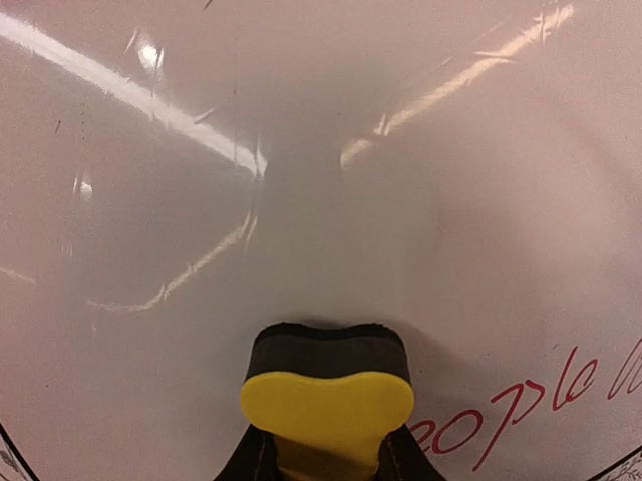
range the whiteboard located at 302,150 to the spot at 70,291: 3.3in
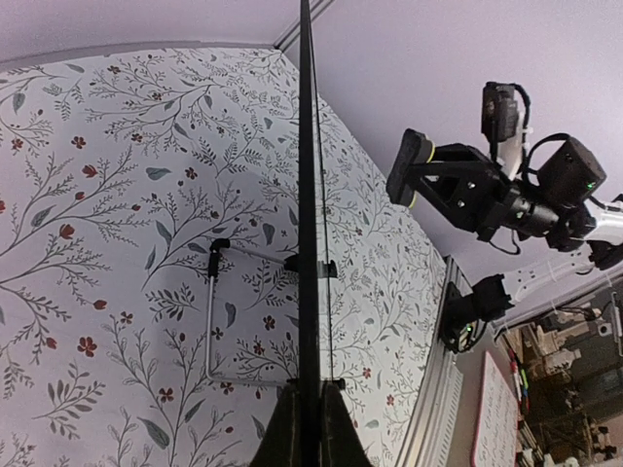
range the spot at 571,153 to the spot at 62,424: 20.1in
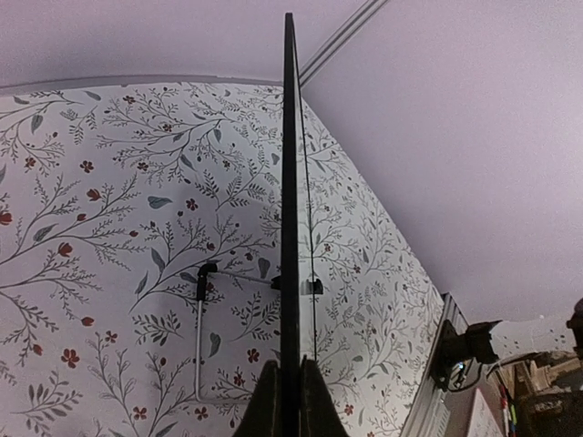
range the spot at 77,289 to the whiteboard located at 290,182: 9.7in
